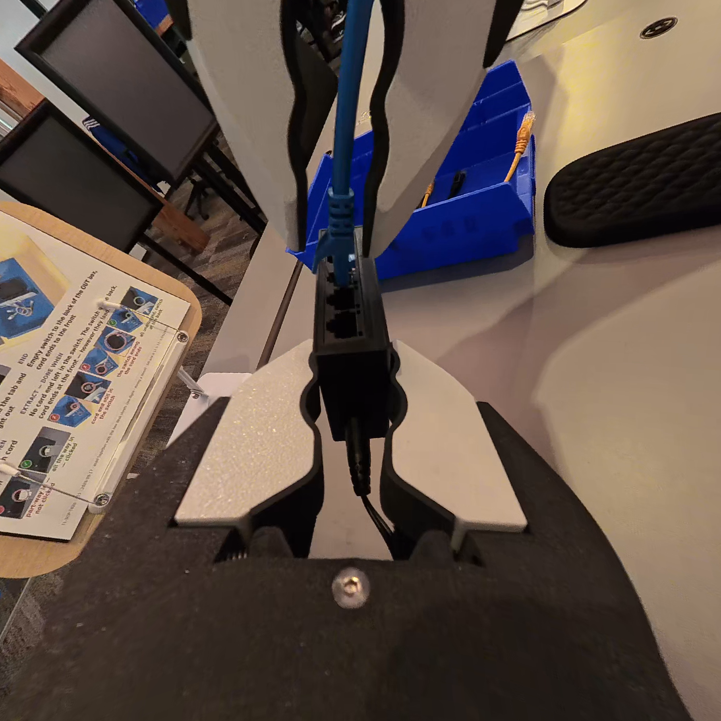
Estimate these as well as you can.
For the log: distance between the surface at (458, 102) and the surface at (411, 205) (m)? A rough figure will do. 0.03 m
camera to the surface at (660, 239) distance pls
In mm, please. 303 mm
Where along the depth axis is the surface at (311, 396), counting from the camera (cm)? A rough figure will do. 10 cm
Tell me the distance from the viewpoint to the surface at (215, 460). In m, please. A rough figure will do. 0.07 m
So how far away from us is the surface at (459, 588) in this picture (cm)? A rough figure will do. 5 cm
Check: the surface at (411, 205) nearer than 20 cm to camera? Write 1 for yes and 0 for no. 1
